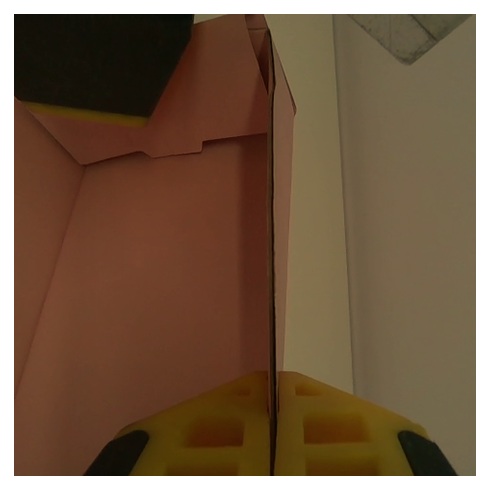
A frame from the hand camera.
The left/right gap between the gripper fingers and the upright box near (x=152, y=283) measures 5.5 cm to the left.
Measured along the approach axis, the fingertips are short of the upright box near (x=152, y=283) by 8.0 cm.
